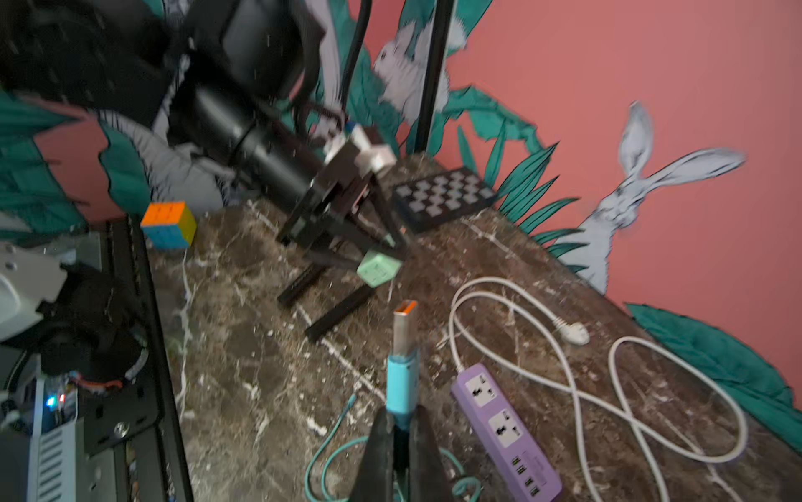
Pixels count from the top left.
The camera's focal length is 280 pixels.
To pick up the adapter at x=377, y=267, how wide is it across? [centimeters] ~3.2 cm
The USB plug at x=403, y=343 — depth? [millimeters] ~84 mm
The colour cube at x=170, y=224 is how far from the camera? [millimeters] ~477 mm
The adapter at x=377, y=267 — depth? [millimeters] ~257 mm
